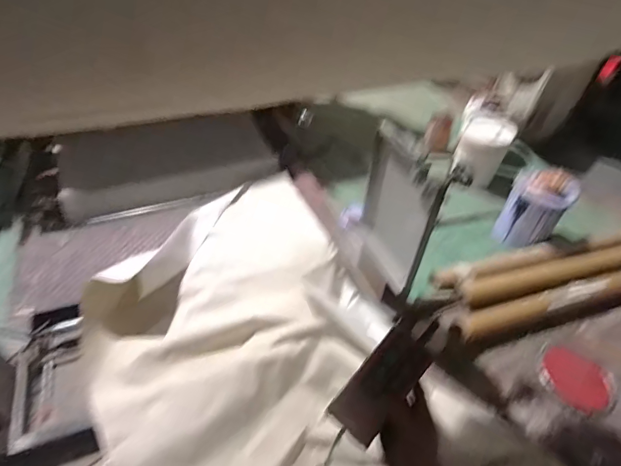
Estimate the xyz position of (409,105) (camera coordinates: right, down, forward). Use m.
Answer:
(0.666, -0.863, 2.616)

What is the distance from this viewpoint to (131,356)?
161.9 centimetres

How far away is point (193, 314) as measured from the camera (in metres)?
1.71

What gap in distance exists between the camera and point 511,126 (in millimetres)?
2370

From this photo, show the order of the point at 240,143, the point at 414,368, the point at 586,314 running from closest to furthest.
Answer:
1. the point at 414,368
2. the point at 586,314
3. the point at 240,143

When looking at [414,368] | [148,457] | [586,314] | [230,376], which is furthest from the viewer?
[586,314]

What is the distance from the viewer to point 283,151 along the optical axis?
2479 mm

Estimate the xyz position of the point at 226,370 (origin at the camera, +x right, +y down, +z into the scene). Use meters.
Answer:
(-0.341, 0.557, 1.574)

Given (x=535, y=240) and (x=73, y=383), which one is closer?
(x=73, y=383)

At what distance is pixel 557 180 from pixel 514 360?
37.74 inches

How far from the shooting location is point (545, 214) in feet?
6.59

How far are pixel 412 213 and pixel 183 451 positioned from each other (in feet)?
3.85

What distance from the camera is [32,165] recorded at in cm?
212.7

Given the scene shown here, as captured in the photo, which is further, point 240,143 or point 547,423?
point 240,143

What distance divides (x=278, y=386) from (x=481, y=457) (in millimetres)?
753

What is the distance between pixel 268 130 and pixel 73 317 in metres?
1.49

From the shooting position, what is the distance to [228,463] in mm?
1375

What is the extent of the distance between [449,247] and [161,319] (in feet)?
5.42

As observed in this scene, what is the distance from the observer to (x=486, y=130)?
7.968 feet

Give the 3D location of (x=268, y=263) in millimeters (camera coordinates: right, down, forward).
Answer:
(-216, 155, 1975)

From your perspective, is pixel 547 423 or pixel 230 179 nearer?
pixel 547 423

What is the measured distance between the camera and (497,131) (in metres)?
2.41

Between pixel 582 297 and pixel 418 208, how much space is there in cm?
119.4
